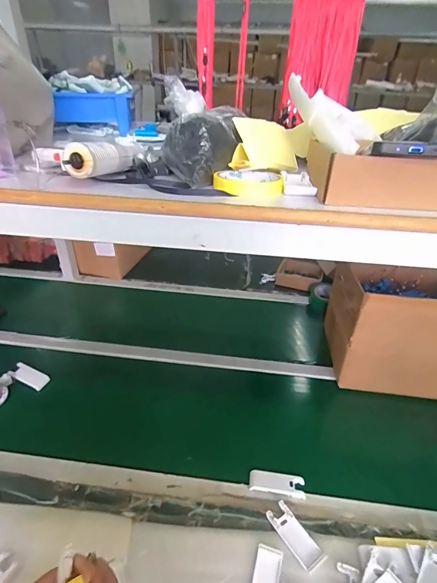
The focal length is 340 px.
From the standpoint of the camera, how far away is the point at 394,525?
23.67 inches

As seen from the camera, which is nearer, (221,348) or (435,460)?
(435,460)

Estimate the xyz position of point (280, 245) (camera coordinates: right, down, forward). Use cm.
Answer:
(7.0, -5.2, 38.8)

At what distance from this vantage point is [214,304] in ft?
3.857

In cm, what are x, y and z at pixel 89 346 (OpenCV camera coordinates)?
(-35.8, 15.4, 95.3)

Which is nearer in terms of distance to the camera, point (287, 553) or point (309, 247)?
point (309, 247)

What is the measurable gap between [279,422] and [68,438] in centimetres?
48.5

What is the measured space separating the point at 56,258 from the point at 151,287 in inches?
16.43

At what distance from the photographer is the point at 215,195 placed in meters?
0.405

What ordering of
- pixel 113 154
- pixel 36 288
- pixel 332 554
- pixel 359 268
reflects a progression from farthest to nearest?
pixel 36 288
pixel 359 268
pixel 332 554
pixel 113 154

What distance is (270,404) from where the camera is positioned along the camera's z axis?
2.813ft

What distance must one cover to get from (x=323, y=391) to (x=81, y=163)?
2.510ft

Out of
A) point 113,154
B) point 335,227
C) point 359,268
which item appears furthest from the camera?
point 359,268

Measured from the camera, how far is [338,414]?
0.841 meters

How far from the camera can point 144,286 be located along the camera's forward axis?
1.242 metres

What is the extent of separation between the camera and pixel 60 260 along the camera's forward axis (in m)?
1.237

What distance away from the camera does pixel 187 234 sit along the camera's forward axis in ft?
1.298

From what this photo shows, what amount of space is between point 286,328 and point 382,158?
82.0 cm

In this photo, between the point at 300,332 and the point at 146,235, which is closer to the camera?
the point at 146,235

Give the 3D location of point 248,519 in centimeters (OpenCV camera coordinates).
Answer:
(5.3, 39.7, 59.6)

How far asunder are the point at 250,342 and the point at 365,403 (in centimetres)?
38.8

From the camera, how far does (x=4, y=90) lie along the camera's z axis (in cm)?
57.4

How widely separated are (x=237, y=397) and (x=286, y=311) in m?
0.407
